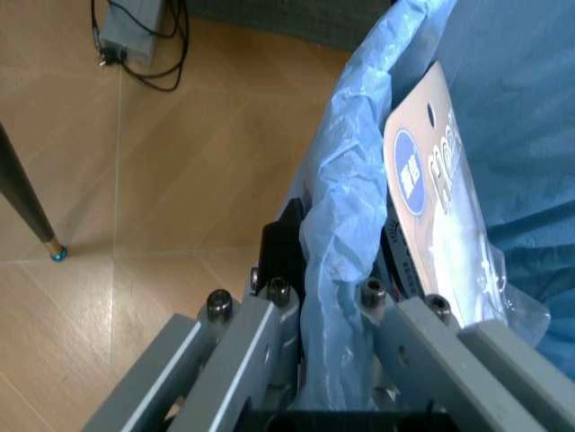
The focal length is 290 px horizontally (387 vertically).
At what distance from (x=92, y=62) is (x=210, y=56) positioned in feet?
1.127

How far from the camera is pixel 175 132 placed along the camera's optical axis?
86.9 centimetres

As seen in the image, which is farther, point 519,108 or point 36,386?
point 36,386

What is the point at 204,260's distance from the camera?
81.6 centimetres

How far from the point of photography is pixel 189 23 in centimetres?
96.0

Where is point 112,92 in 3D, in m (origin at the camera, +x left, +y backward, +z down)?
(0.506, -0.835, -0.276)

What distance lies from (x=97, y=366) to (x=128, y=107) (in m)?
0.529

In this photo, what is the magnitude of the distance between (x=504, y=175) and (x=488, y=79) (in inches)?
2.09

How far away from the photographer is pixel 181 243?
80.7 cm

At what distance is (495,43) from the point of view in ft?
0.494

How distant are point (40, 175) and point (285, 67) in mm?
768

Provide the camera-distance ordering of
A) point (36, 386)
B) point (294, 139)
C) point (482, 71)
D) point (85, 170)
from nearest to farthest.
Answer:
point (482, 71) < point (36, 386) < point (85, 170) < point (294, 139)

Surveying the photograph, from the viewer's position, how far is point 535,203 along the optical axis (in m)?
0.182

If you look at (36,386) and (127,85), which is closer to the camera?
(36,386)

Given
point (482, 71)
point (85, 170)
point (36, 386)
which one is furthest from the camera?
point (85, 170)

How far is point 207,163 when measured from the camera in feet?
2.887

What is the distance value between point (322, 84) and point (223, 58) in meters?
0.362

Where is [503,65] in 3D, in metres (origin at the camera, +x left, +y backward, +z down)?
(-0.117, -0.156, -0.062)

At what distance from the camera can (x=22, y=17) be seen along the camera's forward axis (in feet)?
2.622

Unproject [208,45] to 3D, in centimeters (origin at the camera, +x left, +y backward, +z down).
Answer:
(26.1, -96.6, -43.4)

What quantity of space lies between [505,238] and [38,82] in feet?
3.435

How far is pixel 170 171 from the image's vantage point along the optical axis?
840 millimetres
